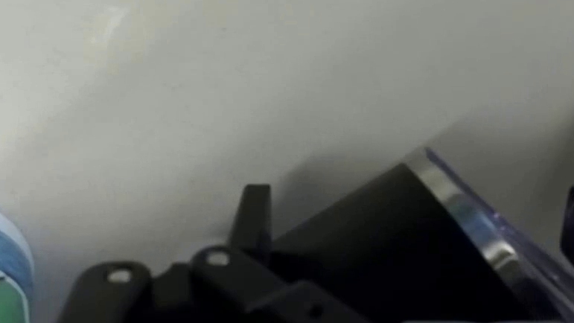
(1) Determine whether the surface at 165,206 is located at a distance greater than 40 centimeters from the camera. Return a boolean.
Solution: false
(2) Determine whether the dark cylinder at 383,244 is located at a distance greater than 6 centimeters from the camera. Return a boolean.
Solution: true
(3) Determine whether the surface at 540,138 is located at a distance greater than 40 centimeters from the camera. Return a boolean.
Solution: false
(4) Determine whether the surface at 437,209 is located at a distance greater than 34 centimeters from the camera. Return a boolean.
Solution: false
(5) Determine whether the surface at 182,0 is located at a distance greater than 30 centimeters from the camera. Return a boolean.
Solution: false
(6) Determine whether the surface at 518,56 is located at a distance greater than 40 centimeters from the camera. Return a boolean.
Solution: false
